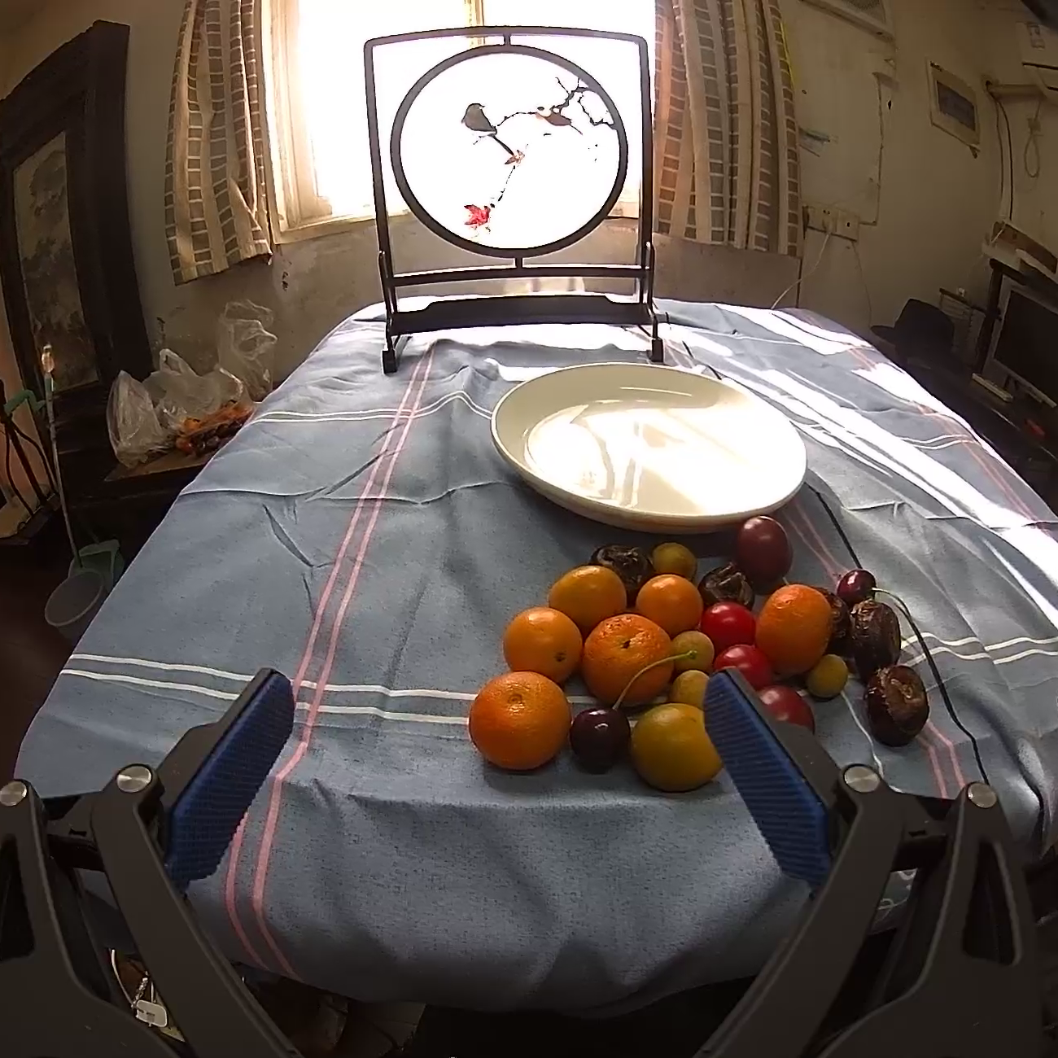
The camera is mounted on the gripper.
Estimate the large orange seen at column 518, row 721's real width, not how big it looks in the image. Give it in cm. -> 4.2 cm wide.
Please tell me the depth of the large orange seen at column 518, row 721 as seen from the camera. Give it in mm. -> Looks like 192 mm.
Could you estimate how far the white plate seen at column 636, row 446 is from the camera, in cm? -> Around 40.2 cm.
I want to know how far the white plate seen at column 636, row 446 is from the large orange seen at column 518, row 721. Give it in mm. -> Somewhere around 279 mm.
